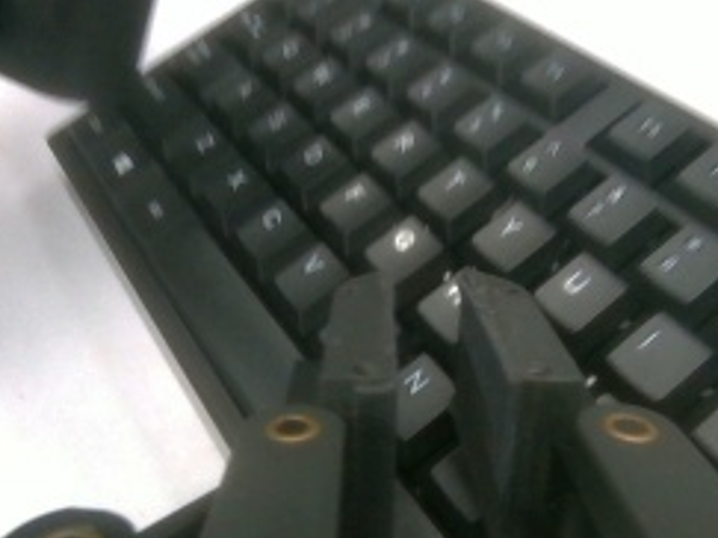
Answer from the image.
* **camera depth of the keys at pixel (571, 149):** 5.7 inches
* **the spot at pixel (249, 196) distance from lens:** 6.5 inches
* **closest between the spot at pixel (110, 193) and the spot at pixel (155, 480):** the spot at pixel (155, 480)
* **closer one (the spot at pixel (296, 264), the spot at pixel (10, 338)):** the spot at pixel (296, 264)
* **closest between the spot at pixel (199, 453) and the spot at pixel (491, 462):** the spot at pixel (491, 462)
